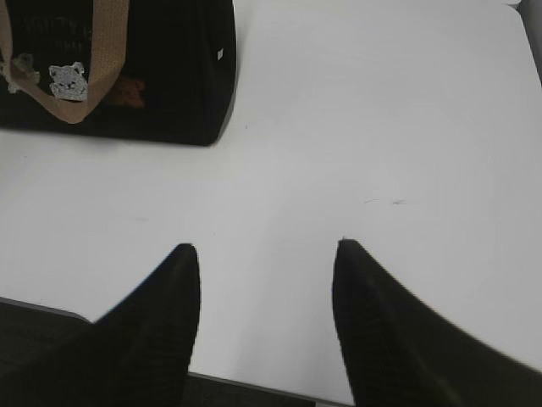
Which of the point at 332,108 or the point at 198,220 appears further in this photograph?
the point at 332,108

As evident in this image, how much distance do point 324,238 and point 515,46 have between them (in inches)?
16.02

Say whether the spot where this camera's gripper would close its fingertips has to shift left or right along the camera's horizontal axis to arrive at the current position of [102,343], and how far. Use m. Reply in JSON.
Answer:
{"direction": "left", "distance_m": 0.027}

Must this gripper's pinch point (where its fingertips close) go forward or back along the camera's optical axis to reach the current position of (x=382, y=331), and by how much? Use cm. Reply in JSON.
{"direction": "back", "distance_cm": 3.9}

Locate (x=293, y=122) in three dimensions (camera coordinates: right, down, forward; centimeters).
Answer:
(2.2, -7.2, 45.4)

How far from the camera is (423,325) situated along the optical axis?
79mm

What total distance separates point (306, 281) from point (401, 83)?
285 millimetres

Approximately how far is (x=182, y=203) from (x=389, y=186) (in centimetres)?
20.1

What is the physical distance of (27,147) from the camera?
1.355 feet

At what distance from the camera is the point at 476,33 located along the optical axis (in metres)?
0.570

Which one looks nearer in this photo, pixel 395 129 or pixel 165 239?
pixel 165 239

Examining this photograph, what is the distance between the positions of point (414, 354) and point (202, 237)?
30.9 centimetres

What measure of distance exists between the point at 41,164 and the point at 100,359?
39.1 centimetres

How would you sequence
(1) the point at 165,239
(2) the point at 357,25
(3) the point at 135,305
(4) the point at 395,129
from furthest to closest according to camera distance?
(2) the point at 357,25 > (4) the point at 395,129 > (1) the point at 165,239 > (3) the point at 135,305

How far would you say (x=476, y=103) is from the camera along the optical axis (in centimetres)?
48.7

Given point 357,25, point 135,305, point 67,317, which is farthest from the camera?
point 357,25

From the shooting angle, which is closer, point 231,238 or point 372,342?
point 372,342

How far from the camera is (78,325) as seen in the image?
0.309 meters

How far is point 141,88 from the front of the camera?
14.27 inches

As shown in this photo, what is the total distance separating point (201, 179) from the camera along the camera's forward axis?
1.321ft

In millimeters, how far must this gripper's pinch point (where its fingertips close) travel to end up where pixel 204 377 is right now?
215

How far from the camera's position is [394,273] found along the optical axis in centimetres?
35.6

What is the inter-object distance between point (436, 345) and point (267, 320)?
0.268m

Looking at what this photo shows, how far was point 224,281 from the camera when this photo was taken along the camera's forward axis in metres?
0.343

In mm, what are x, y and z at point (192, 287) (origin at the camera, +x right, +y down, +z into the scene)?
(-21, 25, 106)

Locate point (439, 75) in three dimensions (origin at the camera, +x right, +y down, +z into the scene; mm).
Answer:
(204, -139, 514)

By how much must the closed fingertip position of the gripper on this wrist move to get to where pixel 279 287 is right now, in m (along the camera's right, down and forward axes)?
(0.007, 0.056, 0.222)
